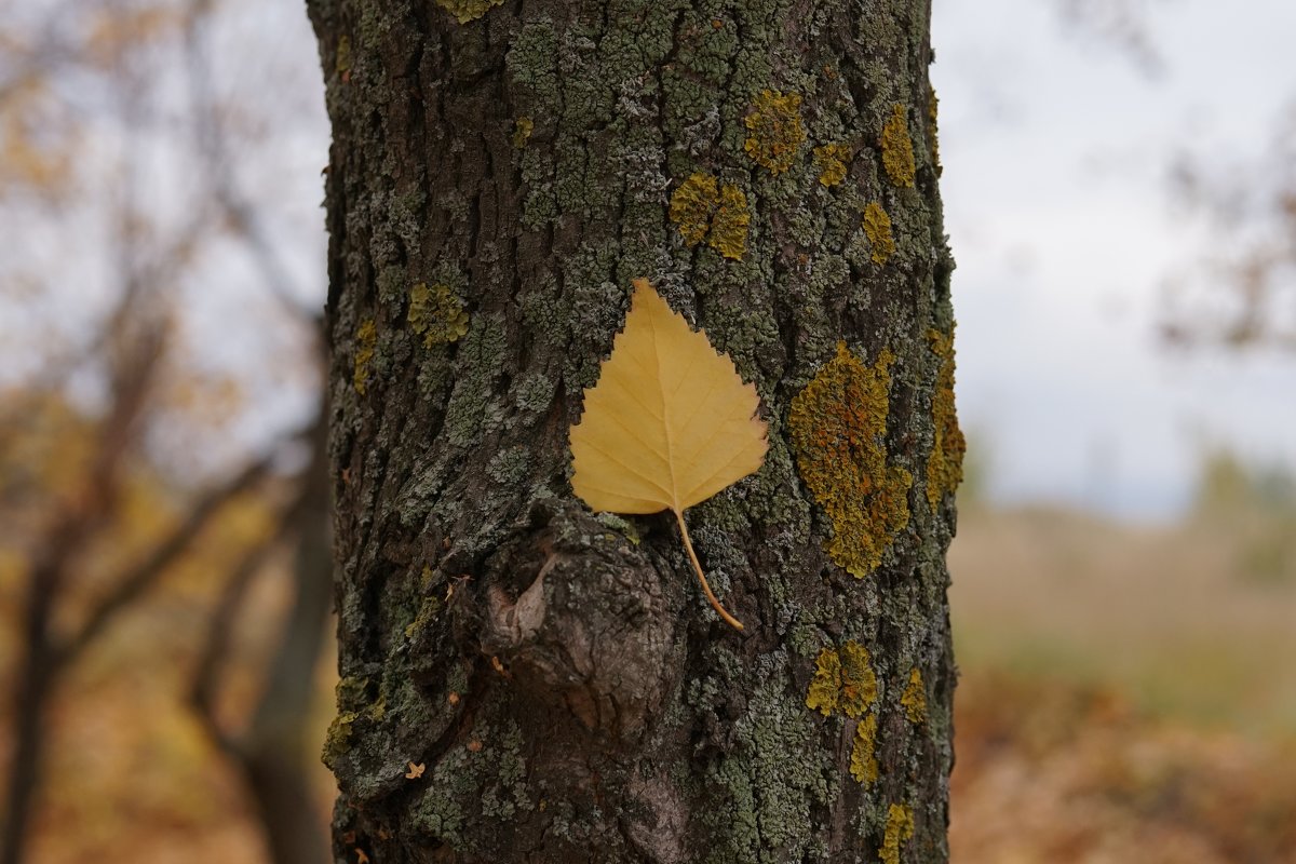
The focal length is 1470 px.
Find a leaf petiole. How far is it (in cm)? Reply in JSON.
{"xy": [702, 577], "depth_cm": 41.3}
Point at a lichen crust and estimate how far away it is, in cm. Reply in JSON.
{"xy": [850, 459], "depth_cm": 44.2}
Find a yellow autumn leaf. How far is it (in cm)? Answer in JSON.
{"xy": [663, 423], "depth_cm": 42.3}
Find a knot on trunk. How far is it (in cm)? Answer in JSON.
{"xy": [579, 621], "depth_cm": 38.9}
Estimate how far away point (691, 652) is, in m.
0.417
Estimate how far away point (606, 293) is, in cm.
42.7
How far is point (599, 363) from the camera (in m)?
0.426
